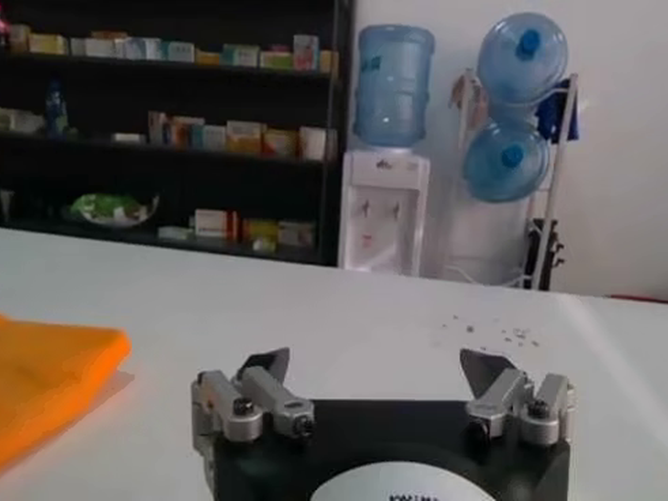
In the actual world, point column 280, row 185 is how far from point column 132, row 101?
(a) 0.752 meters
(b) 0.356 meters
(a)
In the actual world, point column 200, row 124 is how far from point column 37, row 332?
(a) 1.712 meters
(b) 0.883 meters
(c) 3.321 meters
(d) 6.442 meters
(a)
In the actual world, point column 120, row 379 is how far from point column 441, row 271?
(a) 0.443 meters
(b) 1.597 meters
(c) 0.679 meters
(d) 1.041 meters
(b)
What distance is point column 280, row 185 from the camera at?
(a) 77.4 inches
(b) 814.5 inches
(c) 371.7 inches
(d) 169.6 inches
(a)
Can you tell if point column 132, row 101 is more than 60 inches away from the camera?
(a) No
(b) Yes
(b)
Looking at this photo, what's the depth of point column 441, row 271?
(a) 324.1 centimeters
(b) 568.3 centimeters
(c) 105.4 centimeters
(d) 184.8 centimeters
(d)
